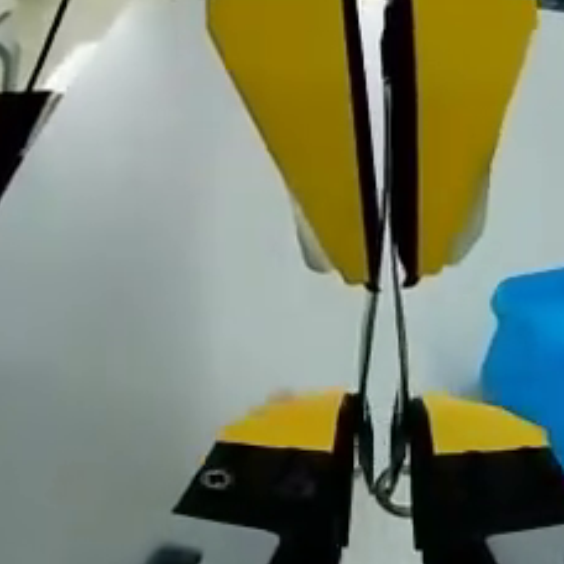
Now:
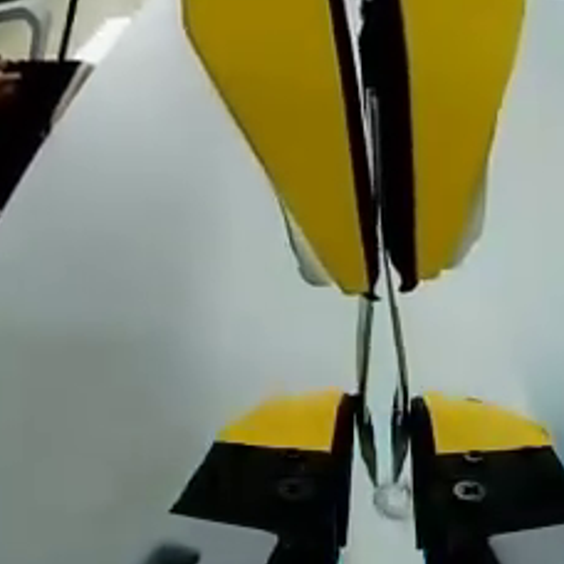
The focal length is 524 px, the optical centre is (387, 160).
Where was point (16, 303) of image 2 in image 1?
[1, 297]
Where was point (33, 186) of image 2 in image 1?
[14, 204]
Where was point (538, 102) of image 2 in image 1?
hidden
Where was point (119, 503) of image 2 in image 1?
[83, 445]
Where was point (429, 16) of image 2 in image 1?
moved
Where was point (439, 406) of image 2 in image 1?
on the gripper
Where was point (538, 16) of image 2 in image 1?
hidden
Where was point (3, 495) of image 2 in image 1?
out of view
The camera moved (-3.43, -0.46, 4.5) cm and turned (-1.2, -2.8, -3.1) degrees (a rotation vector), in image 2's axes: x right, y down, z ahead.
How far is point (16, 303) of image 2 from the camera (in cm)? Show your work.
Match in image 1: (1, 297)
Lens distortion: too large to triangulate
Depth ≈ 17.4 cm
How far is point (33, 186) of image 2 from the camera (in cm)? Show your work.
Match in image 1: (14, 204)
Lens distortion: too large to triangulate
Depth ≈ 23.4 cm
